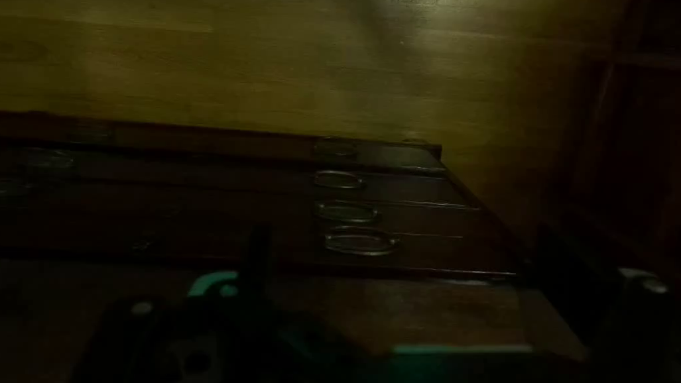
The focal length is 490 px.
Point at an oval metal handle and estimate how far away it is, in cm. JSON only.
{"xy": [348, 239], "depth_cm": 64.4}
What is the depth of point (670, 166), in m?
1.088
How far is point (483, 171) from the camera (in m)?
1.368
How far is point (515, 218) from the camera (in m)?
1.415
